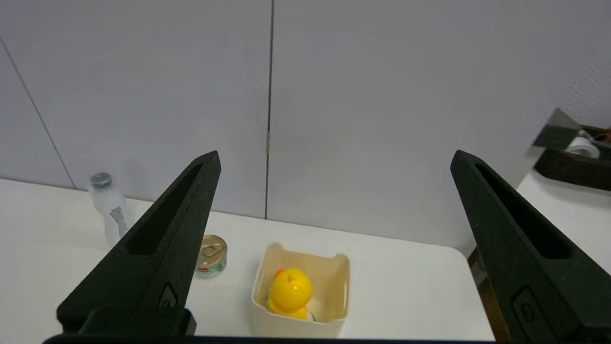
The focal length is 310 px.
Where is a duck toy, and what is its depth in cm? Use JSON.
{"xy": [291, 287], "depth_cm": 40.2}
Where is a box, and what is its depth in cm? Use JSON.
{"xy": [327, 270], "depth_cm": 46.3}
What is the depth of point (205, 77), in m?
0.460
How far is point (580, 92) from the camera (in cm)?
115.3
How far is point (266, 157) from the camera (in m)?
0.548
